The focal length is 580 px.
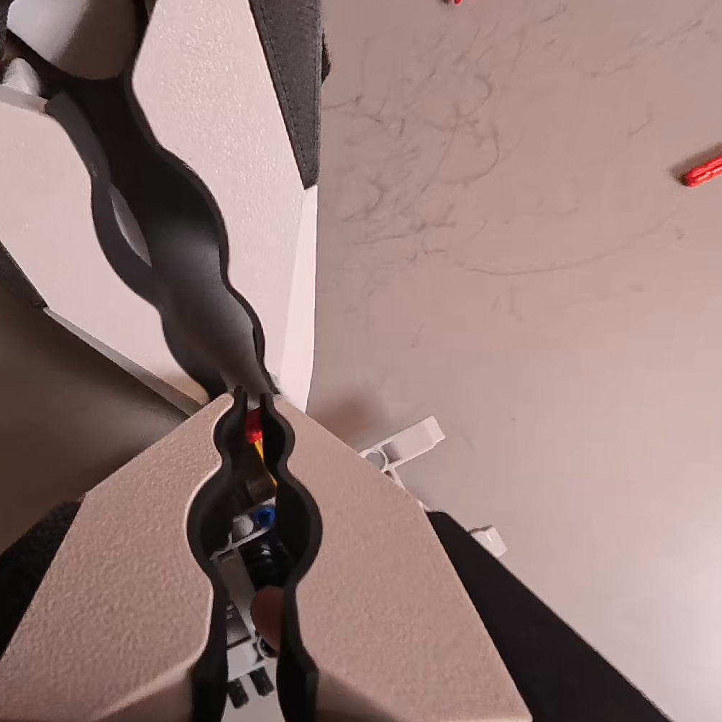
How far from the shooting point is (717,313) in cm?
18.4

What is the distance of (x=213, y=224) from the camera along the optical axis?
183mm

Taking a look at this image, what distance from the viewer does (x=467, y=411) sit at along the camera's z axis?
0.581 feet

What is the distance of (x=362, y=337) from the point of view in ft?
0.59

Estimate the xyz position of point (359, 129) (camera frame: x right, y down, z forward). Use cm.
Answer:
(-0.4, -6.6, 18.9)

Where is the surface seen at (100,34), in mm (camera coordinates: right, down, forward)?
(-55, -65, 122)

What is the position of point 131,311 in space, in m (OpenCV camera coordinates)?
(-0.054, -0.010, 0.129)

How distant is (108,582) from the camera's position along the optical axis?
2.82 inches

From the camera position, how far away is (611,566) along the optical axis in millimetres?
171

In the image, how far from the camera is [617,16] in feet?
0.64

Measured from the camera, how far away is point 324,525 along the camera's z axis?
0.293 ft

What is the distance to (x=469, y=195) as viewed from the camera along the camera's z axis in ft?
0.61
